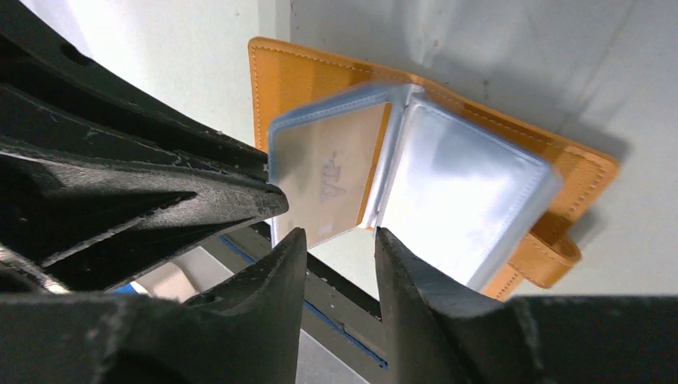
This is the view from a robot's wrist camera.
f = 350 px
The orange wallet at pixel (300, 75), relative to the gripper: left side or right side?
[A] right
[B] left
B

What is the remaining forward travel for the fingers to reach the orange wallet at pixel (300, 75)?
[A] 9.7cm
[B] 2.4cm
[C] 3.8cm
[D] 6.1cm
D

